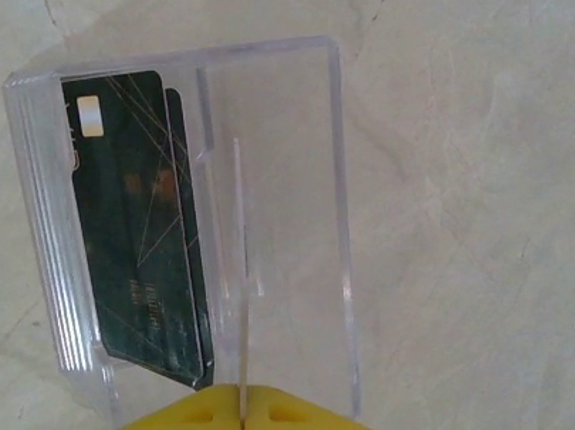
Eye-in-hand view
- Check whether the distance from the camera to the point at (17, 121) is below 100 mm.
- Nope
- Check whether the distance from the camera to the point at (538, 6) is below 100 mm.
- Nope
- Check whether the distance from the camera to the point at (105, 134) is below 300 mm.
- Yep
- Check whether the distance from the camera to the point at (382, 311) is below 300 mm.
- Yep
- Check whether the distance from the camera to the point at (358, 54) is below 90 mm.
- Nope
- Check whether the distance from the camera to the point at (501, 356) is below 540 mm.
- Yep
